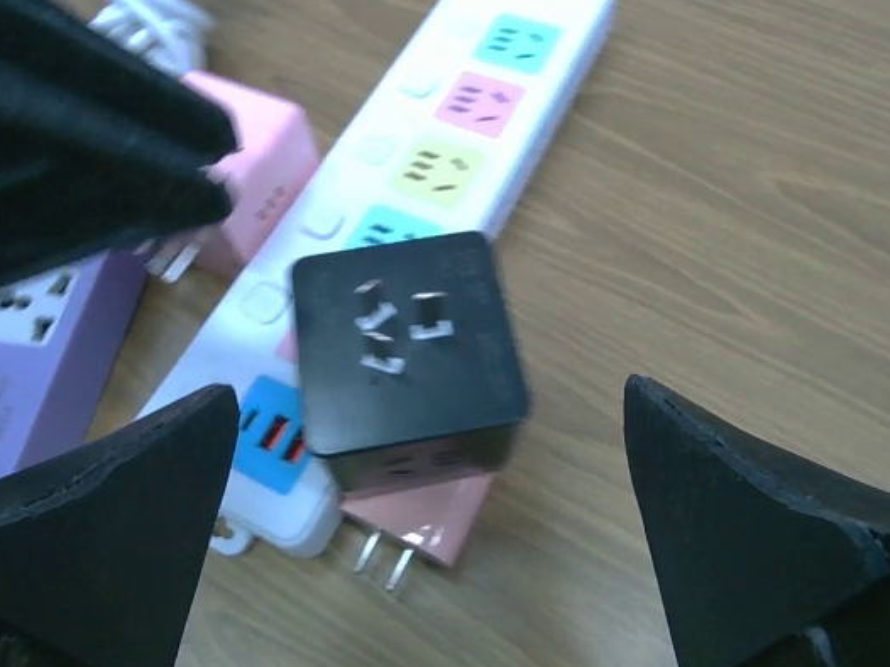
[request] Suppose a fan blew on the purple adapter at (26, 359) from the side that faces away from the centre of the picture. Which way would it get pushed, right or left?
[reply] right
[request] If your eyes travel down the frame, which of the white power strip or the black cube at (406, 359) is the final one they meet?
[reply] the black cube
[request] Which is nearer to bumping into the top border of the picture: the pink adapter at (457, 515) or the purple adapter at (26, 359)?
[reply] the purple adapter
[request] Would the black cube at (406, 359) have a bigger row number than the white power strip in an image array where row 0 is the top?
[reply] yes
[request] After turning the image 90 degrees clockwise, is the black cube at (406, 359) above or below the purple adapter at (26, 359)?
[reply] below
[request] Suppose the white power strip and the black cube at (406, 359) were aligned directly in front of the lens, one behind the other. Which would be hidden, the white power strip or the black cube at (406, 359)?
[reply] the white power strip
